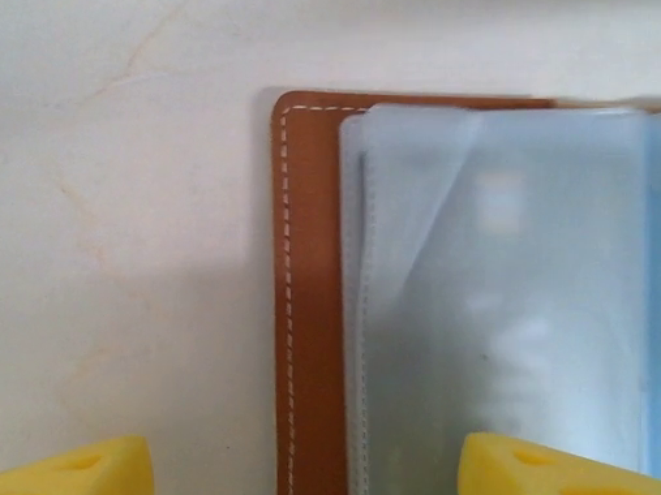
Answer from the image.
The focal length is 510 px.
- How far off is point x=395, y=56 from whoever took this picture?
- Around 10.9 cm
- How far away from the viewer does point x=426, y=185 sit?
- Around 10.5 cm
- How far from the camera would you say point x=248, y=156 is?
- Around 10.3 cm
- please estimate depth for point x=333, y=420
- Around 10.2 cm
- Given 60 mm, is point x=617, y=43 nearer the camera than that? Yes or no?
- No
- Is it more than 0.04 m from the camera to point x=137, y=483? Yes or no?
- Yes
